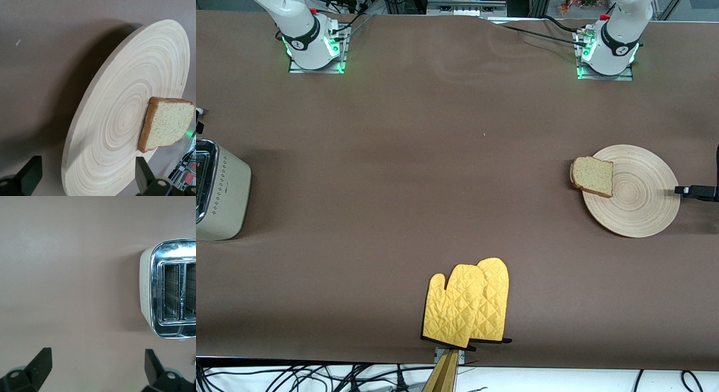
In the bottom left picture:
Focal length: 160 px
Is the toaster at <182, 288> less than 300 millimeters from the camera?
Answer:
no
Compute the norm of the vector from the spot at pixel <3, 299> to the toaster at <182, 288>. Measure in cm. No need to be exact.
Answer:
60 centimeters
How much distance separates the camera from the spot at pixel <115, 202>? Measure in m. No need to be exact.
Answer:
0.51 meters
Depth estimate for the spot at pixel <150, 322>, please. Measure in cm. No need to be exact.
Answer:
40 centimeters
